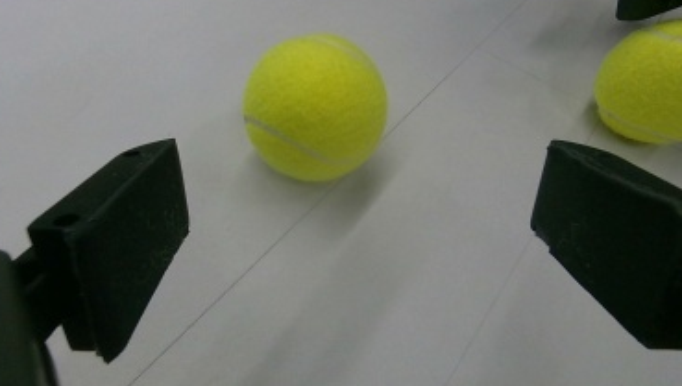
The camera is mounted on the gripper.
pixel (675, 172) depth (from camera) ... 233mm
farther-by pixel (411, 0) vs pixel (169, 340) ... 158mm
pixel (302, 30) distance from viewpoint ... 278mm
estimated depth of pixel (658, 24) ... 214mm
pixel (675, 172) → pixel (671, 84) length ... 61mm
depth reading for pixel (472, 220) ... 203mm
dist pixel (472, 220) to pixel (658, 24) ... 146mm
